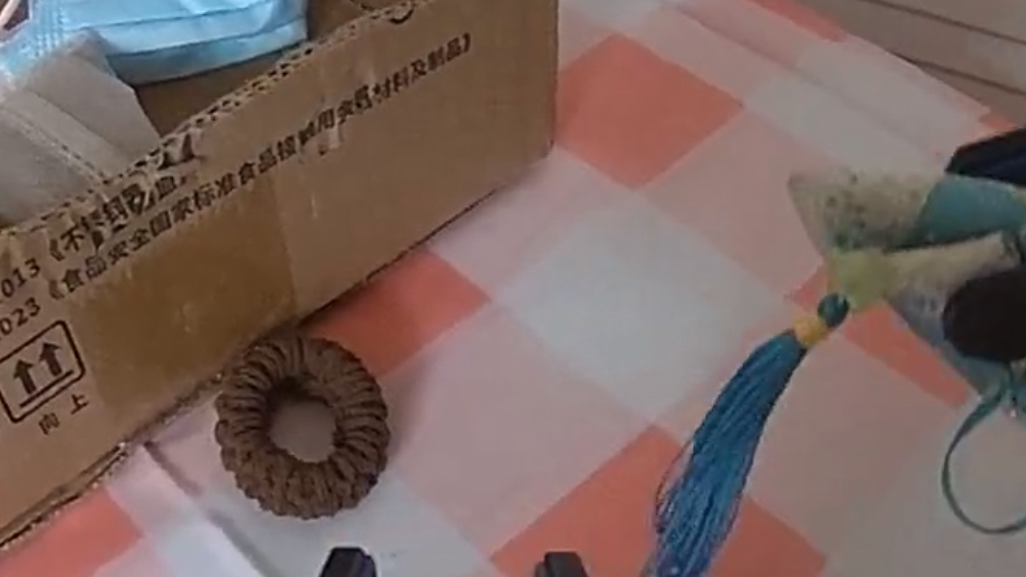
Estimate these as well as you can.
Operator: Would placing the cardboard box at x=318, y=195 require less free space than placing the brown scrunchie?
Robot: No
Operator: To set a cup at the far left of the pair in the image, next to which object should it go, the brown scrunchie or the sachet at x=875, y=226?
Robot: The brown scrunchie
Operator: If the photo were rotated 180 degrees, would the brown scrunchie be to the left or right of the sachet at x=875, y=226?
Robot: Right
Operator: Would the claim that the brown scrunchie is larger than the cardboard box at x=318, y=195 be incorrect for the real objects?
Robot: Yes
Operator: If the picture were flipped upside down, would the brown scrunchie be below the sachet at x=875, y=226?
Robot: No
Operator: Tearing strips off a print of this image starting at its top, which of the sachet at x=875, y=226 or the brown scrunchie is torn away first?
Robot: The sachet
